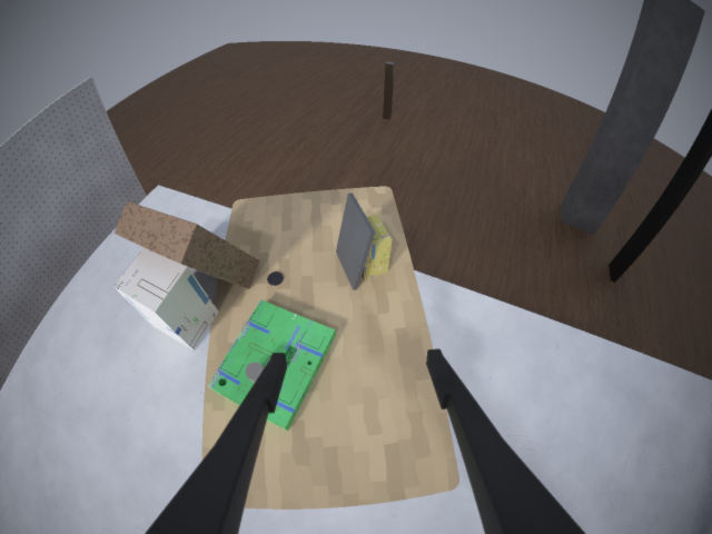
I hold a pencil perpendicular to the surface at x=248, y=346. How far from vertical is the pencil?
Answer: About 0 deg
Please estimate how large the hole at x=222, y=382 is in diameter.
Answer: About 9 millimetres
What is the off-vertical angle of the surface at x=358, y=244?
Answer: About 11 deg
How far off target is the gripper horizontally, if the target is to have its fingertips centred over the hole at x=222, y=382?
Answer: About 142 millimetres
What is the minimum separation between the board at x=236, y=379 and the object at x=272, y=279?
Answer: About 29 millimetres
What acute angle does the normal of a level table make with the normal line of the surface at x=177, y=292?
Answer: About 89 deg
